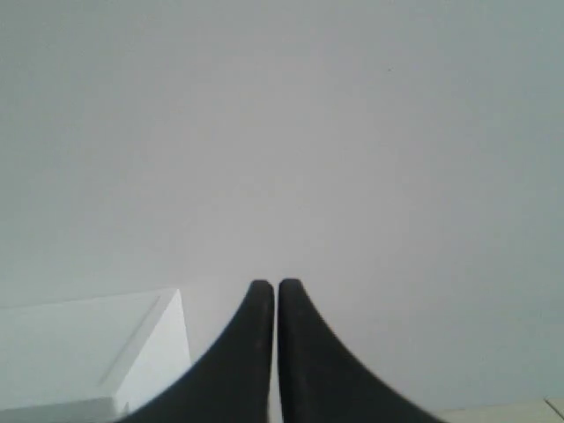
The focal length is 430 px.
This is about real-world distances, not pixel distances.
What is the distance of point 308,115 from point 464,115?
0.208m

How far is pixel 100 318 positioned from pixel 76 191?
176 mm

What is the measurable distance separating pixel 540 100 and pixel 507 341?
33.9 centimetres

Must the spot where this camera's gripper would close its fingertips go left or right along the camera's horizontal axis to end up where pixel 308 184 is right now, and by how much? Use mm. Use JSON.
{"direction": "right", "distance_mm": 39}

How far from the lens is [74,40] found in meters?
0.577

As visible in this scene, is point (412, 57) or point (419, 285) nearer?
point (412, 57)

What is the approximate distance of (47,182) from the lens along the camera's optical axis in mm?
604

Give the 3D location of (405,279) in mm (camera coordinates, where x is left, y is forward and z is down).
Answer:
(-177, 619, 122)

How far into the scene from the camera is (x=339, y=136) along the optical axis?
0.591 m

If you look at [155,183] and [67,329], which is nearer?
[67,329]

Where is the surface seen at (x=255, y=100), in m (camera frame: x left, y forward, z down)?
(0.035, 0.586, -0.126)

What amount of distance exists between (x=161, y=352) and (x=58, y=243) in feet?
0.782

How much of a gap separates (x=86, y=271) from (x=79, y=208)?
0.299ft

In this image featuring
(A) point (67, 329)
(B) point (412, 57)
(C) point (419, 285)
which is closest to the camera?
(A) point (67, 329)

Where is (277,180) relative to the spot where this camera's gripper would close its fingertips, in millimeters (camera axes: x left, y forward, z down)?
(5, 480, -51)

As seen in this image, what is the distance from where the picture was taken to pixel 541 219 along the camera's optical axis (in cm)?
60.7

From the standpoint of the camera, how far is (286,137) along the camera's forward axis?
0.592 metres

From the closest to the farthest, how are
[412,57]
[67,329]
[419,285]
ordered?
1. [67,329]
2. [412,57]
3. [419,285]

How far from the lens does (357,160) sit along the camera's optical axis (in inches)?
23.45

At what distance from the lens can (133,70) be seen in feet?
1.907

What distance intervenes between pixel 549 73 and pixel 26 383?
700mm

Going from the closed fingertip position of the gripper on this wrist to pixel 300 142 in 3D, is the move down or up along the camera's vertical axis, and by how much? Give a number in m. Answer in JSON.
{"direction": "up", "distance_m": 0.102}

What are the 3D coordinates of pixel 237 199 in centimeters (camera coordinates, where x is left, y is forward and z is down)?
(6.0, 60.4, 0.8)

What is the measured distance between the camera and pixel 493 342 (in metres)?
0.629

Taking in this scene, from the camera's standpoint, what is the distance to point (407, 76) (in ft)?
1.902

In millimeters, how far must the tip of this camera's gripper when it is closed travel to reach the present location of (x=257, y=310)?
23
